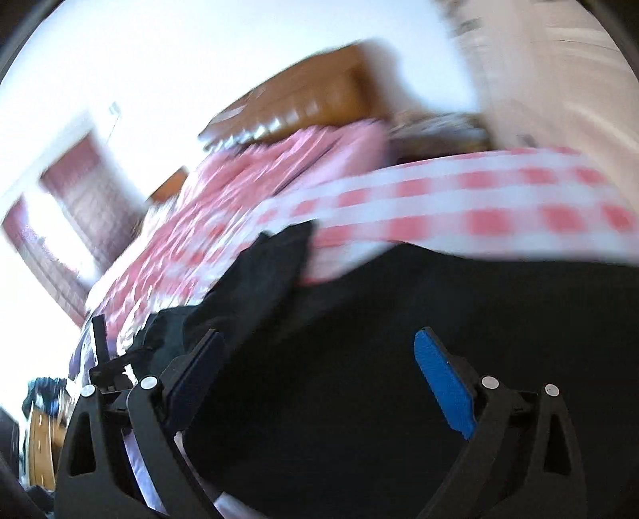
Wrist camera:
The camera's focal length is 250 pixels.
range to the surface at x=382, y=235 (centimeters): 31.1
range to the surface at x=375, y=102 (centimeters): 126.7
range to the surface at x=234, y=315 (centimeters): 30.8
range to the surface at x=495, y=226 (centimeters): 22.9
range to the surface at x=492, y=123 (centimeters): 81.2
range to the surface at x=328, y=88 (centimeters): 123.0
